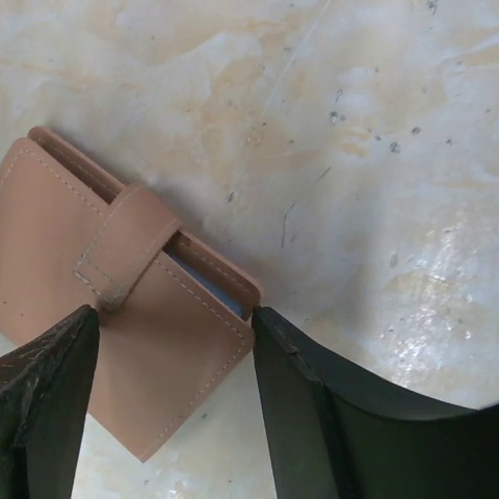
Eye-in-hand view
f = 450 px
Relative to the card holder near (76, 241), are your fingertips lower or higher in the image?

lower

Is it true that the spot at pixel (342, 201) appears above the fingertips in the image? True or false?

true

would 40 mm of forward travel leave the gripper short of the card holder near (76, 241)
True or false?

false

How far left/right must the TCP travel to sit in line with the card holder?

left 34 mm

